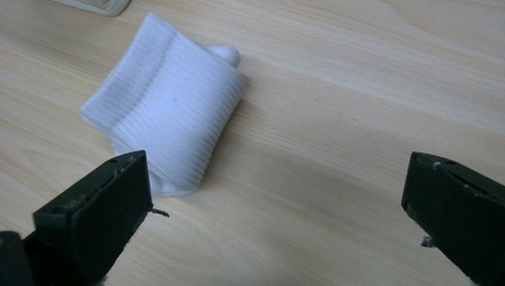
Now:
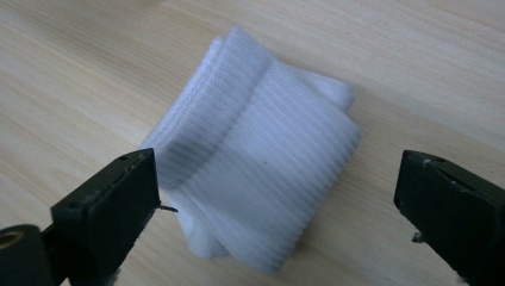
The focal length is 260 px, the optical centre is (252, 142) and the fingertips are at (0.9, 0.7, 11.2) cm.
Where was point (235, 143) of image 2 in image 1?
[156, 91]
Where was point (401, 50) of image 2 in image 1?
[279, 31]
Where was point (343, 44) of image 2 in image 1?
[240, 31]
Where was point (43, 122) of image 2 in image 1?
[20, 113]
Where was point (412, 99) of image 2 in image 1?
[291, 62]
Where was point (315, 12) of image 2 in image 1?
[220, 14]
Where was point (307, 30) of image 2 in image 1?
[216, 25]
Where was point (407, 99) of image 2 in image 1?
[287, 62]
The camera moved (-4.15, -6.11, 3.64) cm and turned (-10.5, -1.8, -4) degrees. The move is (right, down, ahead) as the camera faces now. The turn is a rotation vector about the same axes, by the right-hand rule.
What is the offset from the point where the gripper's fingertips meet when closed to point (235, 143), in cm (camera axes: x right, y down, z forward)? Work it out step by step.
Match in image 1: (156, 91)
Lens distortion: small
Corrected for the turn = (156, 91) rotated by (10.5, 1.8, 4) degrees = (166, 33)
Shift in y = 33 - 143 = -110 px
Pixels from centre = 33 - 142 = -109 px
Depth = (focal length × move down - pixels from centre × move ahead) / shift = (260 × (-6.11) - (-109) × 3.64) / (-110) = (-1588.6 - (-396.76)) / (-110) = -1191.84 / (-110) = 10.8 cm
Right of the camera = (x - centre x) × depth / focal length = (235 - 252) × 10.8 / 260 = -0.7 cm
Down from the camera = (y - centre y) × depth / focal length = (143 - 142) × 10.8 / 260 = 0.0 cm
From the fingertips = (right, down, depth) - fingertips = (-0.7, 0.0, 10.8) - (0.9, 0.7, 11.2) = (-1.6, -0.7, -0.4) cm
Would closing now pinch that exact spot? yes
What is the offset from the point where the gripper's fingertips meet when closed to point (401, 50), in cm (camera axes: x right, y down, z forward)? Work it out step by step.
Match in image 1: (279, 31)
Lens distortion: small
Corrected for the turn = (279, 31) rotated by (10.5, 1.8, 4) degrees = (301, -29)
Shift in x = 301 - 401 = -100 px
Pixels from centre = 301 - 252 = 49 px
Depth = (focal length × move right - pixels from centre × move ahead) / shift = (260 × (-4.15) - 49 × 3.64) / (-100) = (-1079 - 178.36) / (-100) = -1257.36 / (-100) = 12.6 cm
Right of the camera = (x - centre x) × depth / focal length = (401 - 252) × 12.6 / 260 = 7.2 cm
Down from the camera = (y - centre y) × depth / focal length = (50 - 142) × 12.6 / 260 = -4.5 cm
From the fingertips = (right, down, depth) - fingertips = (7.2, -4.5, 12.6) - (0.9, 0.7, 11.2) = (6.3, -5.2, 1.4) cm
Would closing now pinch that exact spot? no
